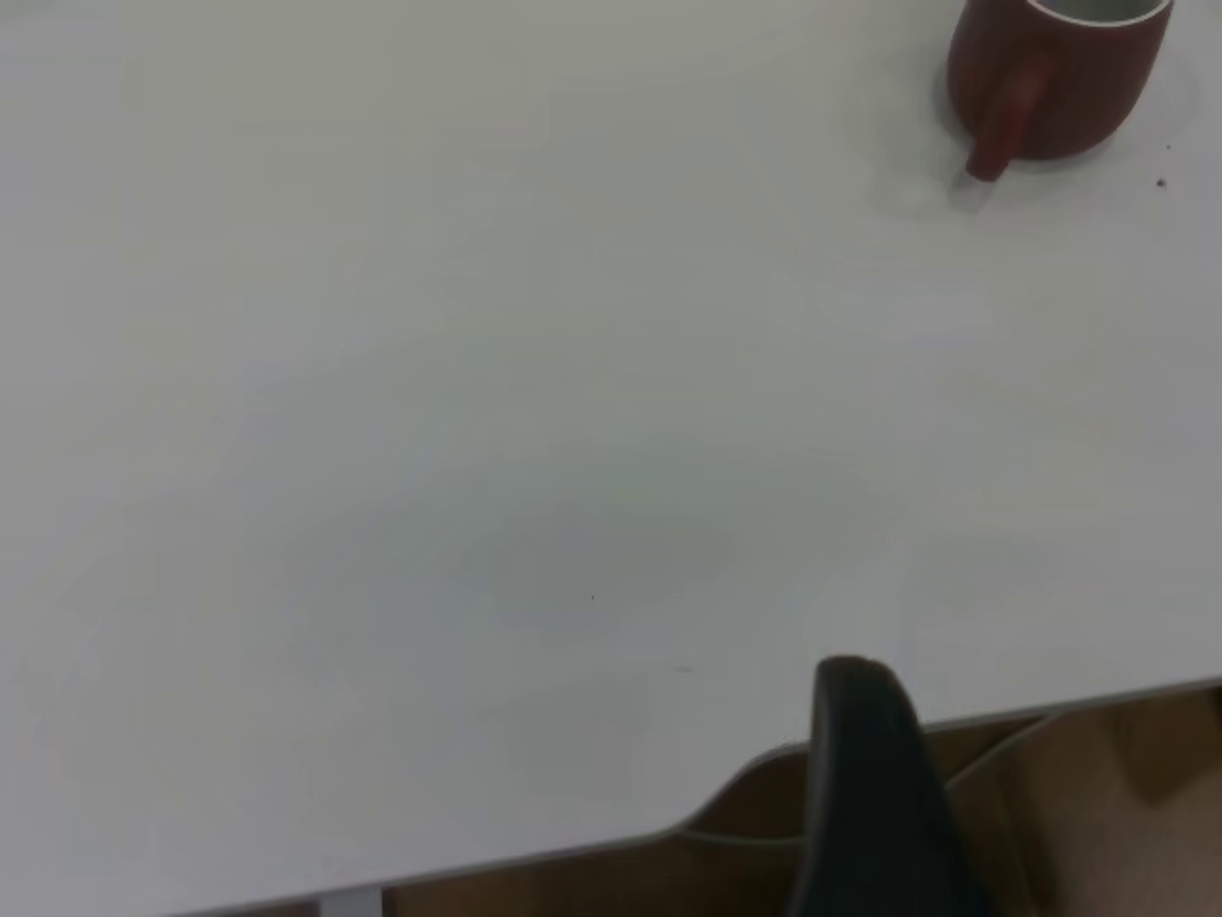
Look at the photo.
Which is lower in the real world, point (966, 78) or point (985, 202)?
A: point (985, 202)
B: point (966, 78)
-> A
